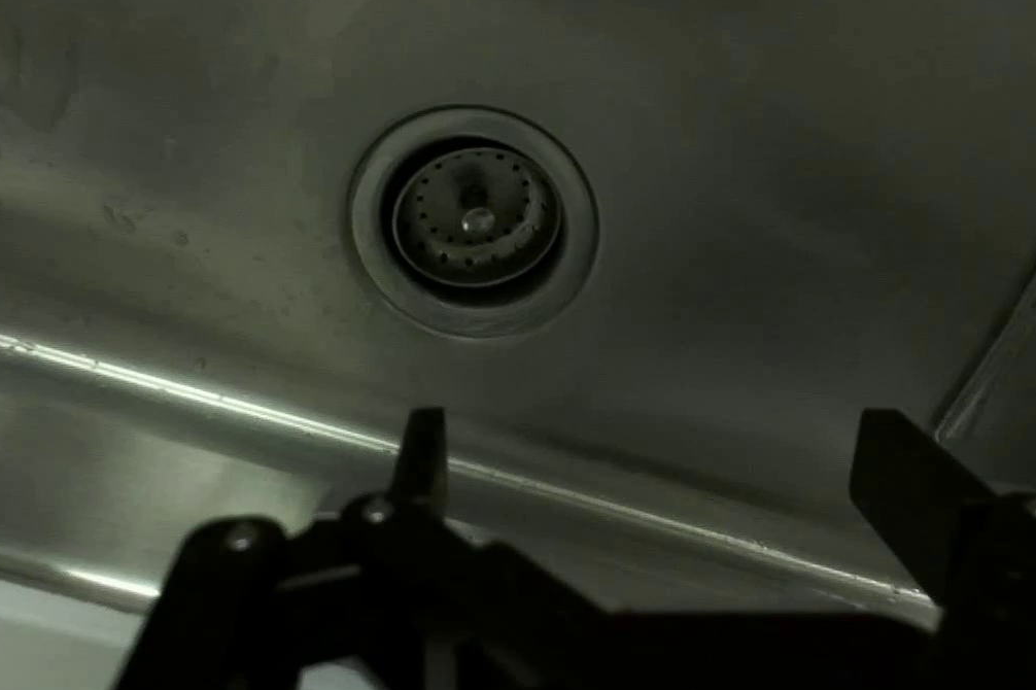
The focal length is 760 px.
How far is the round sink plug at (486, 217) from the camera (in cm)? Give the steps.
Physical size: about 7.8 cm
Endpoints: (392, 217), (559, 217)
Size in the image = 559 - 392 = 167 px
Depth = focal length * physical size / size in the image = 760 * 7.8 / 167 = 35.5 cm
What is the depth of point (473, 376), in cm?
39.6
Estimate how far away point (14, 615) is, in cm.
29.8
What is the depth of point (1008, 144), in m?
0.304
